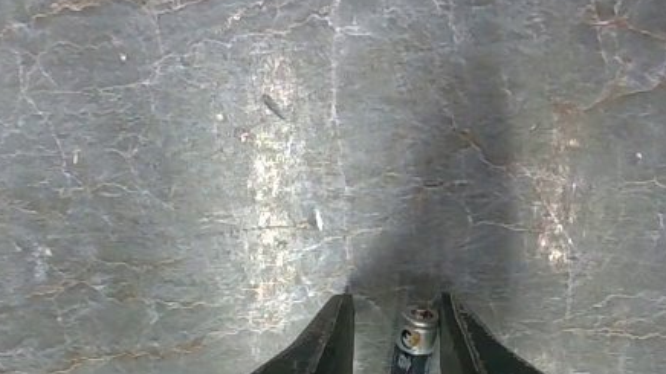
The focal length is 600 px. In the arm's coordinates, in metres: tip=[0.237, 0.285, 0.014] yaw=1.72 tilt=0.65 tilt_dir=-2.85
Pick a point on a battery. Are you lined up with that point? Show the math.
Battery: pixel (414, 342)
Where the gripper would land, going straight down: (396, 305)
Offset right in the image ≈ 0.006 m
Offset up in the image ≈ -0.007 m
Image right, in the arm's axes = (cos(yaw), sin(yaw)) = (cos(1.72), sin(1.72)) = (-0.149, 0.989)
Image up, in the arm's axes = (-sin(yaw), cos(yaw)) = (-0.989, -0.149)
Move = offset right · image right + offset up · image up = 0.006 · (-0.149, 0.989) + (-0.007) · (-0.989, -0.149) = (0.006, 0.007) m
New position = tip + move = (0.237, 0.285) + (0.006, 0.007) = (0.243, 0.292) m
Length of the move = √(0.006² + 0.007²) = 0.009 m
Lined up (within 0.02 m)? 0.009 < 0.02, so yes
